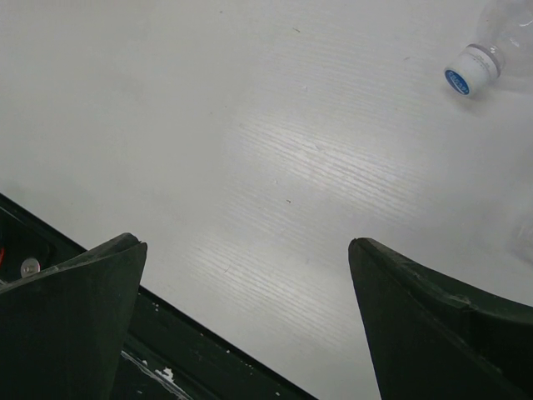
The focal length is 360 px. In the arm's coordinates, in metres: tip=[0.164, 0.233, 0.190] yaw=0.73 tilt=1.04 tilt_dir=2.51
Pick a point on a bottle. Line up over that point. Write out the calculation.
Bottle: at (530, 29)
Where the gripper would land: (317, 245)
Error right in the image ≈ 0.176 m
Error up in the image ≈ 0.173 m
Image right, in the arm's axes = (cos(yaw), sin(yaw)) = (cos(0.73), sin(0.73)) = (0.745, 0.667)
Image up, in the arm's axes = (-sin(yaw), cos(yaw)) = (-0.667, 0.745)
Move = error right * image right + error up * image up = 0.176 * (0.745, 0.667) + 0.173 * (-0.667, 0.745) = (0.016, 0.246) m
New position = tip + move = (0.164, 0.233) + (0.016, 0.246) = (0.180, 0.479) m
Distance to move = sqrt(0.016^2 + 0.246^2) = 0.247 m
Already lined up (within 0.02 m)? 0.247 >= 0.02, so no
